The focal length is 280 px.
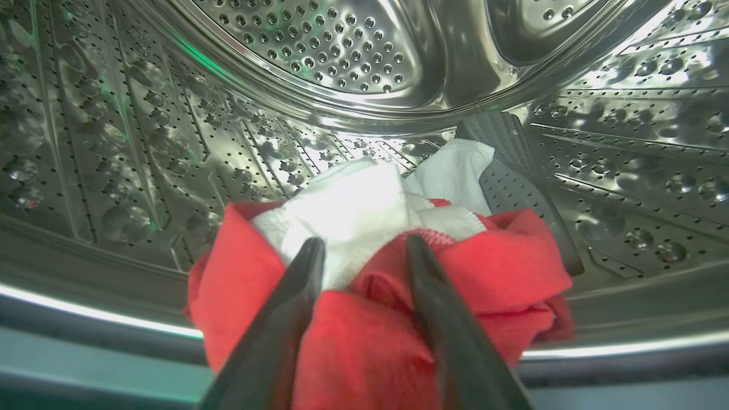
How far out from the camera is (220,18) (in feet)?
0.868
